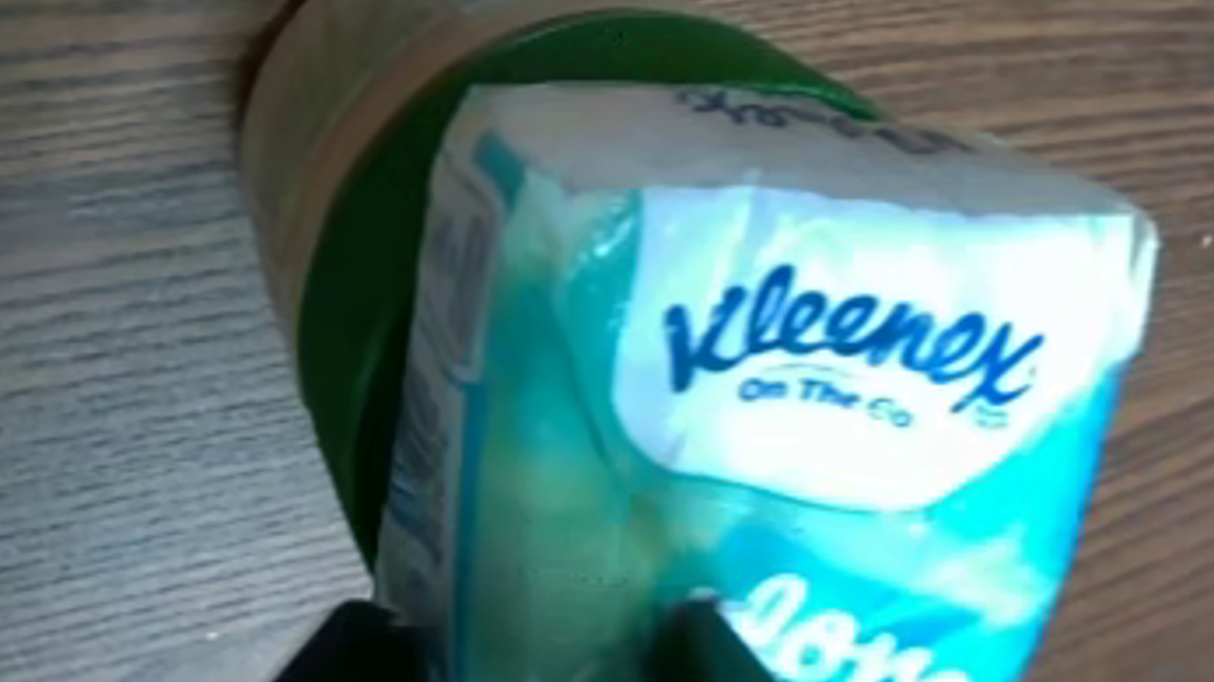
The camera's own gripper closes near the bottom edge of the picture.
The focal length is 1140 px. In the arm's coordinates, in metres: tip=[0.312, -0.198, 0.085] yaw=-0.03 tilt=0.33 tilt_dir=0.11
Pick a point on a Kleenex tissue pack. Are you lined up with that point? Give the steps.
Kleenex tissue pack: at (785, 309)
Where the gripper would land: (509, 663)
Error right in the image: about 0.015 m
Error up in the image: about 0.036 m
Image right, in the arm's axes = (cos(yaw), sin(yaw)) = (cos(-0.03), sin(-0.03)) = (1.000, -0.030)
Image up, in the arm's axes = (-sin(yaw), cos(yaw)) = (0.030, 1.000)
Move = error right * image right + error up * image up = 0.015 * (1.000, -0.030) + 0.036 * (0.030, 1.000) = (0.016, 0.036) m
New position = tip + move = (0.312, -0.198) + (0.016, 0.036) = (0.328, -0.162) m
Distance to move = sqrt(0.016^2 + 0.036^2) = 0.039 m
Lined up (within 0.02 m)? 0.039 >= 0.02, so no
